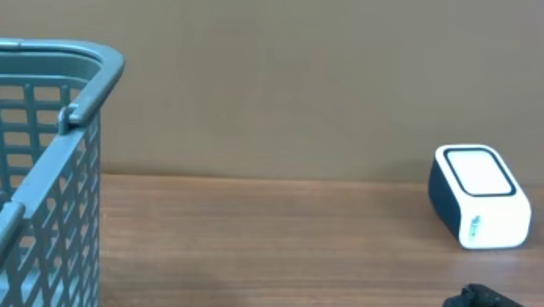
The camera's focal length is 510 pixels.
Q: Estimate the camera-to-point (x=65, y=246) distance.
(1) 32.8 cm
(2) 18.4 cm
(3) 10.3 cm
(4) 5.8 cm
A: (1) 32.8 cm
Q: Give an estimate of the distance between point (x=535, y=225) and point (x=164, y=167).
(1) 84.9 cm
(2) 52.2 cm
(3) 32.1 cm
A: (2) 52.2 cm
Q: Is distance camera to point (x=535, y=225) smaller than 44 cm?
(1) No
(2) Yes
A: (1) No
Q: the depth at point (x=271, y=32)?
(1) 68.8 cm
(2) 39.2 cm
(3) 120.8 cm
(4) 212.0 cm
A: (1) 68.8 cm
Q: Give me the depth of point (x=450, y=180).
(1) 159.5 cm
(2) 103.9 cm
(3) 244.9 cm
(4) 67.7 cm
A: (4) 67.7 cm
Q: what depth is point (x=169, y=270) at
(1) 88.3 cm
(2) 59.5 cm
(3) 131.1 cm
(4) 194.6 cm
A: (2) 59.5 cm
